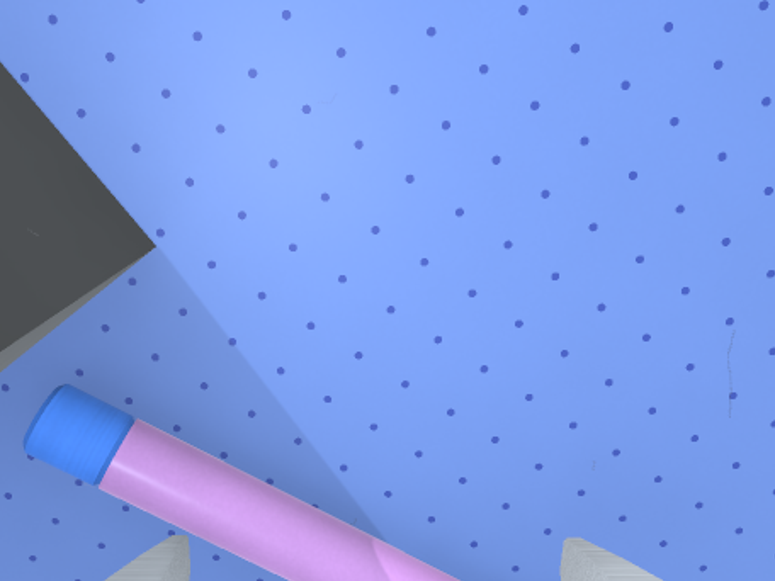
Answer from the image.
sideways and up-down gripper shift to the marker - Left: 1.0 inches, up: 0.4 inches.
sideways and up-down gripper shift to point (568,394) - Right: 1.4 inches, up: 1.1 inches.
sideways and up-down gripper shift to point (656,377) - Right: 2.0 inches, up: 1.2 inches.
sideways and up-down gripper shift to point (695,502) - Right: 2.5 inches, up: 0.2 inches.
